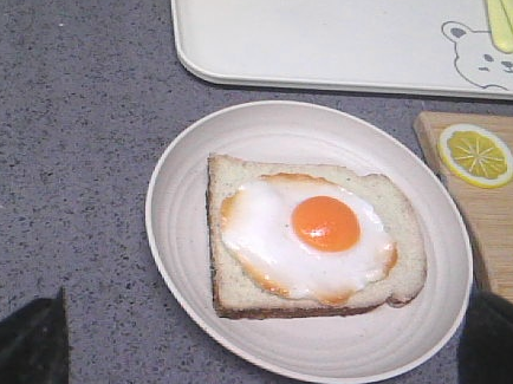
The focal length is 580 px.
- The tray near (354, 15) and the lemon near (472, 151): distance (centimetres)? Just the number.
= 18
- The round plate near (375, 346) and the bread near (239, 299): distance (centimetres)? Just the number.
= 8
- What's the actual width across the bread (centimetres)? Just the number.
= 13
